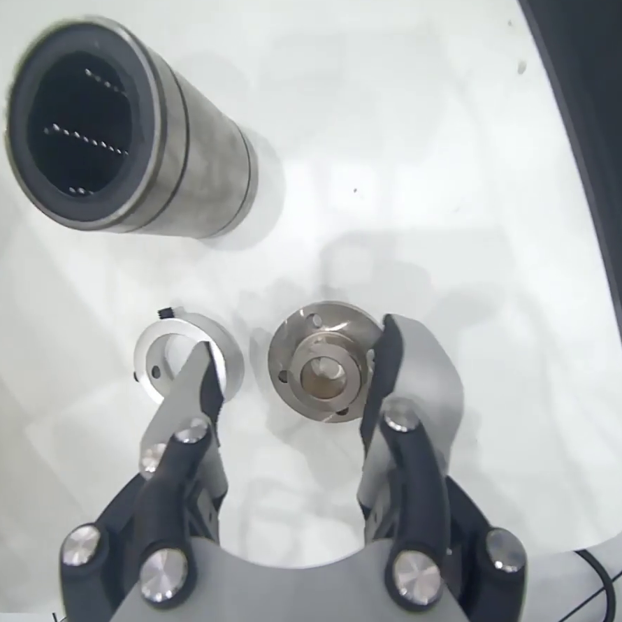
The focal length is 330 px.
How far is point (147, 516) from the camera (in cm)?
6.8
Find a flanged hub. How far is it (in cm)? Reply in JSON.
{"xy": [322, 371], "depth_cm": 13.1}
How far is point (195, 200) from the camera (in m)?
0.10
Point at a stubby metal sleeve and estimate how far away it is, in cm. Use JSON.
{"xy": [147, 152], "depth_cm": 8.0}
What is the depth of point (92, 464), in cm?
21.1
